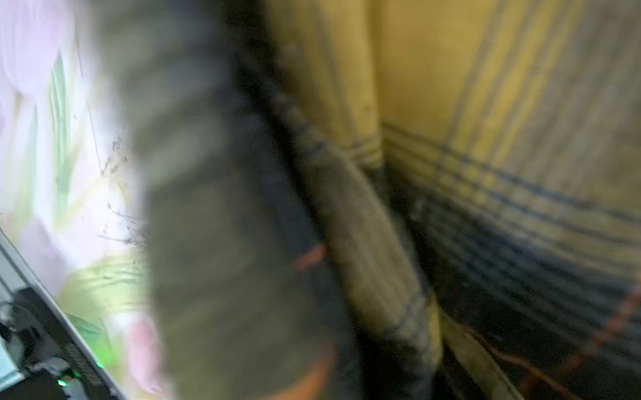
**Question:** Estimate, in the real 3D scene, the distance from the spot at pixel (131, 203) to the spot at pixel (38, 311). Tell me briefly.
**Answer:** Just about 158mm.

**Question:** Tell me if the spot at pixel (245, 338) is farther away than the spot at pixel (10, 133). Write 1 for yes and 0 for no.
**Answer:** 0

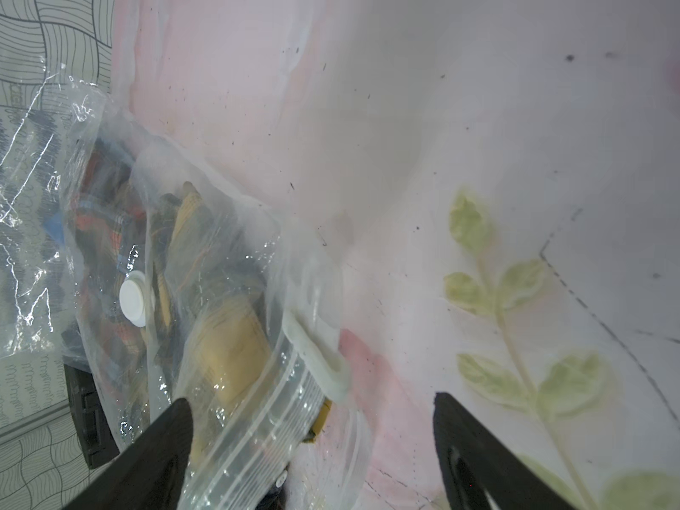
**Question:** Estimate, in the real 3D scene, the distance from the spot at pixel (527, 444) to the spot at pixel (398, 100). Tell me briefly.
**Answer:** Just about 160mm.

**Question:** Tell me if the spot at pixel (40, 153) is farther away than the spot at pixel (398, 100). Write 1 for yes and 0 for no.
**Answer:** 1

